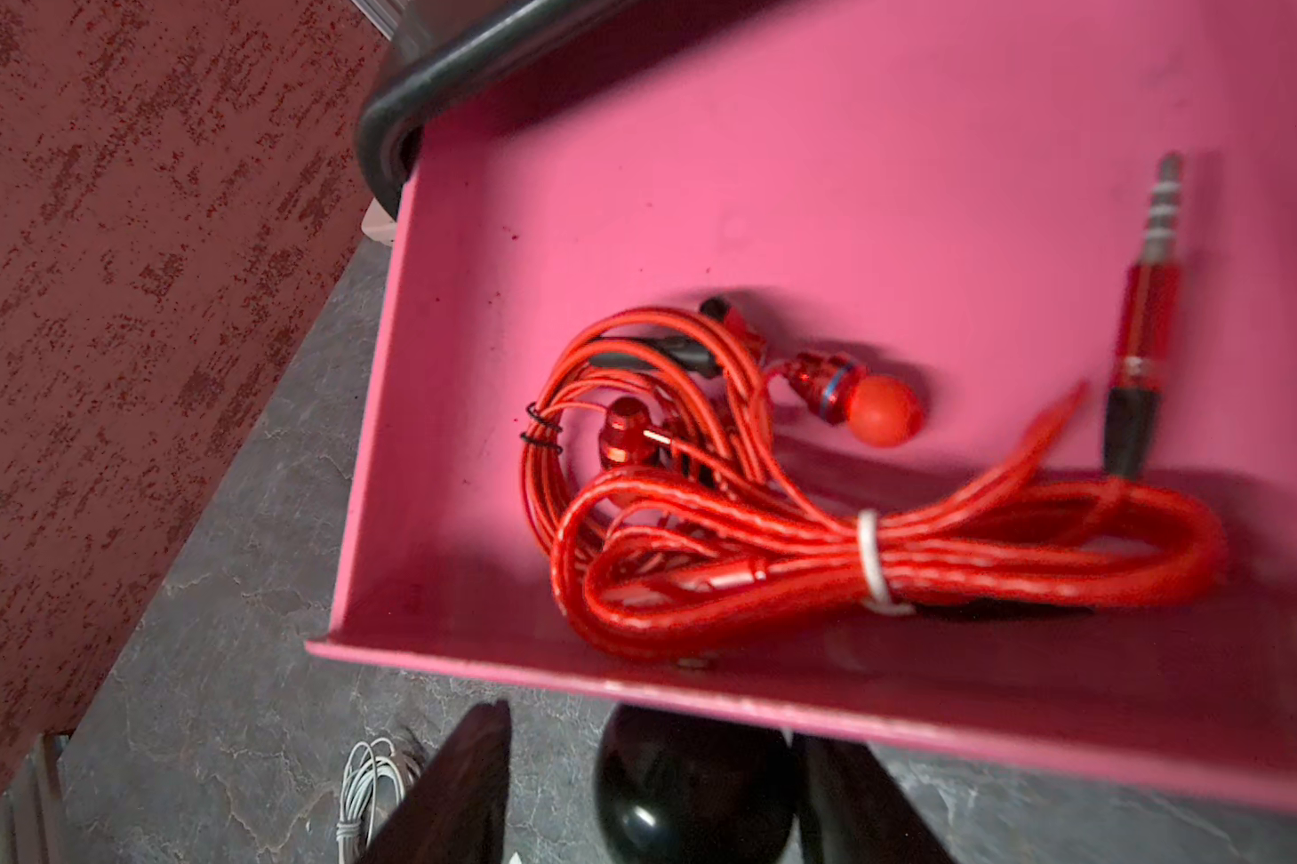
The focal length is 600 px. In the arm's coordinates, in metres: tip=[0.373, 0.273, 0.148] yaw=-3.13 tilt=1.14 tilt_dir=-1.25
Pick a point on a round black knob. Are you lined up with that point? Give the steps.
Round black knob: at (691, 806)
Where the gripper would land if it went straight down: (644, 737)
Offset right in the picture: about 0.012 m
Offset up in the picture: about -0.009 m
Picture right, in the arm's axes = (cos(yaw), sin(yaw)) = (cos(-3.13), sin(-3.13)) = (-1.000, -0.012)
Picture up, in the arm's axes = (-sin(yaw), cos(yaw)) = (0.012, -1.000)
Move = offset right * picture right + offset up * picture up = 0.012 * (-1.000, -0.012) + (-0.009) * (0.012, -1.000) = (-0.012, 0.009) m
New position = tip + move = (0.373, 0.273) + (-0.012, 0.009) = (0.361, 0.282) m
Length of the move = sqrt((-0.012)^2 + 0.009^2) = 0.015 m
Lined up (within 0.02 m)? 0.015 < 0.02, so yes
